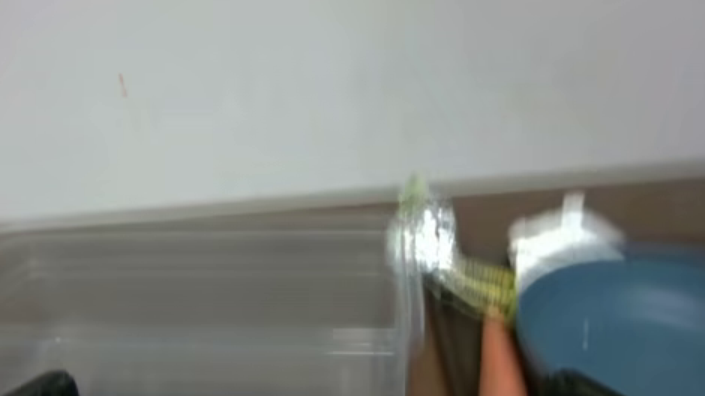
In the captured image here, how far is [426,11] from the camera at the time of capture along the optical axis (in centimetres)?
55.7

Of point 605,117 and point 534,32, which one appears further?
point 605,117

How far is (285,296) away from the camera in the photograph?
369mm

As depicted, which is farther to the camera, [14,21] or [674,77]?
[674,77]

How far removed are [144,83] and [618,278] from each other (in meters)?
0.51

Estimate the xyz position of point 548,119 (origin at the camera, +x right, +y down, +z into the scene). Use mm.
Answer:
(237, -95, 620)

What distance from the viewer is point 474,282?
1.390 feet

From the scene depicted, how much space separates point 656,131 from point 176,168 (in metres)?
0.60

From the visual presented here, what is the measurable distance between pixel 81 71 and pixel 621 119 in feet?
2.12

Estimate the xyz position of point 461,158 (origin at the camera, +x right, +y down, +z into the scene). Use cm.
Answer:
(13.5, -4.9, 62.9)

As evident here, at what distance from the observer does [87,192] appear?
595mm

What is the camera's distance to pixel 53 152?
1.874 feet

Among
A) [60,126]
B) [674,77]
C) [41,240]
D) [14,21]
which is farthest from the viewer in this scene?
[674,77]

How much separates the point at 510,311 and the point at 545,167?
1.012ft

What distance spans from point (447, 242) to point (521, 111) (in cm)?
25.4

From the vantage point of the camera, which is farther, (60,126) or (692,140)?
(692,140)

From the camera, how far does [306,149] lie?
0.60 meters

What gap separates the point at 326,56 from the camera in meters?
0.56

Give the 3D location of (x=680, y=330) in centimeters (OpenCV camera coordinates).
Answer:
(23.8, 9.7, 36.7)

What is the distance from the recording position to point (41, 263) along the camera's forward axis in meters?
0.37

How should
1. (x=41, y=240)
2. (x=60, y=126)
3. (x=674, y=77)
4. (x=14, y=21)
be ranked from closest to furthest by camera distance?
(x=41, y=240) < (x=14, y=21) < (x=60, y=126) < (x=674, y=77)

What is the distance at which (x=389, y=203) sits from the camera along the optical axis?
0.61m

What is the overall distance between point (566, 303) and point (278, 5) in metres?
0.41
